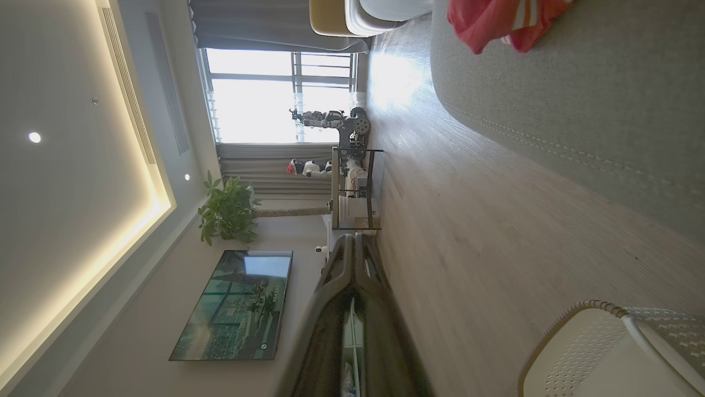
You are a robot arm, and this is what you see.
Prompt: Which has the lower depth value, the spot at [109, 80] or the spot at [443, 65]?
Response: the spot at [443, 65]

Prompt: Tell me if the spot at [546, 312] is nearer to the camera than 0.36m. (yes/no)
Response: no

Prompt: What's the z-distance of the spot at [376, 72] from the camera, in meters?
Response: ~2.73m

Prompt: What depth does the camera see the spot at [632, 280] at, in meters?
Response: ~0.42m

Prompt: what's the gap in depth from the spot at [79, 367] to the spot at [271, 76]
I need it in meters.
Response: ~1.51m

